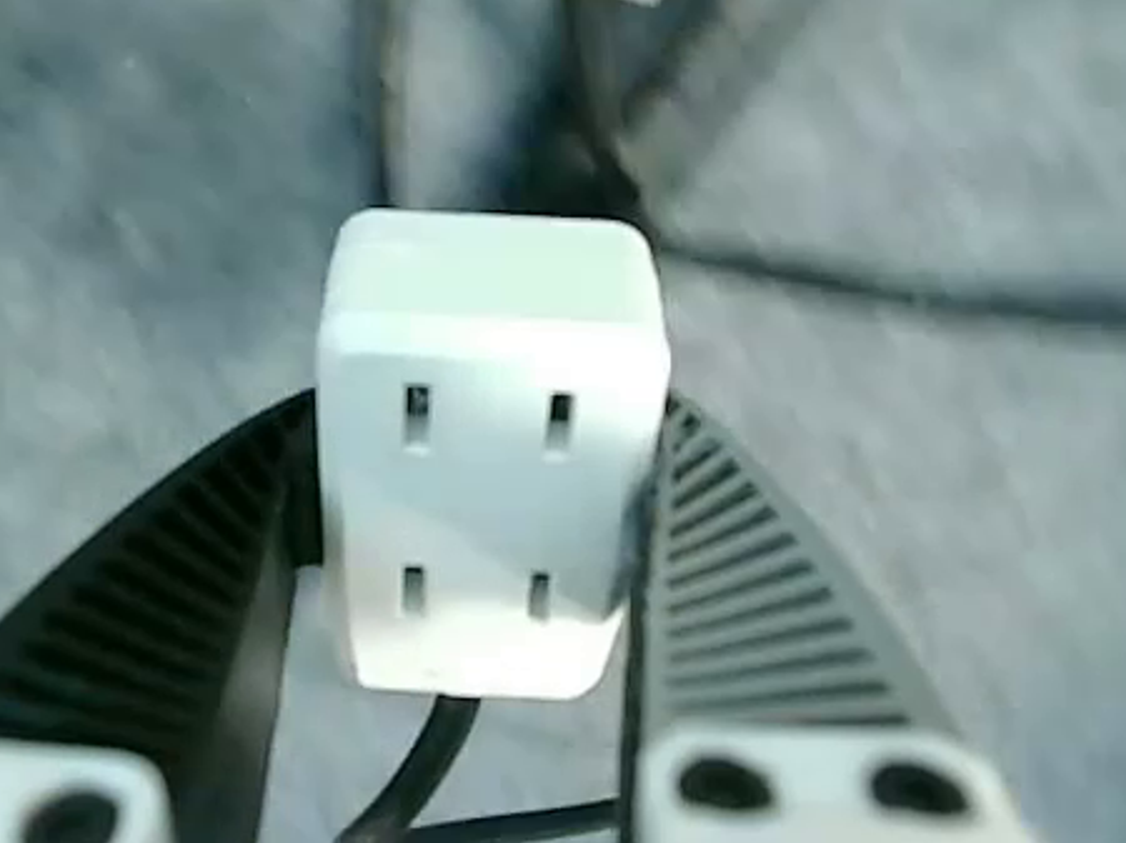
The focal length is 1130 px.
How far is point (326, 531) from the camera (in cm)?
12.5
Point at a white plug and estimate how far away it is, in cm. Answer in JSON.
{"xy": [496, 353], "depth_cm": 11.0}
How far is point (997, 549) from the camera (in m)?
0.195
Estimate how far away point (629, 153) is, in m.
0.171
